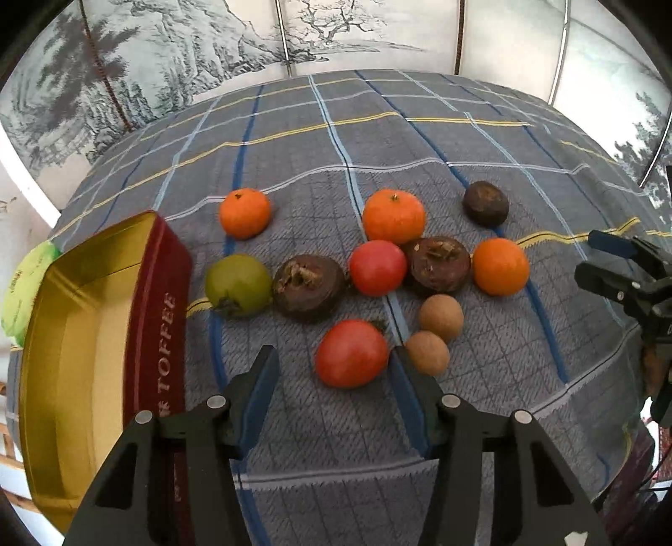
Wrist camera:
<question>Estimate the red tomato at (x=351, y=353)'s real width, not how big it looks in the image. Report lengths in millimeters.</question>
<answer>Close to 35 mm.</answer>
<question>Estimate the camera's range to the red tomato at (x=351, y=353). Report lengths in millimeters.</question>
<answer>106 mm.</answer>
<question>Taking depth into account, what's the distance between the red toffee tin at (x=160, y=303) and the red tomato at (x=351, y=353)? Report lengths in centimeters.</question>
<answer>Roughly 11.0 cm in a straight line.</answer>
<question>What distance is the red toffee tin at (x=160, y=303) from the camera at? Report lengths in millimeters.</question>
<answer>Depth: 124 mm.</answer>
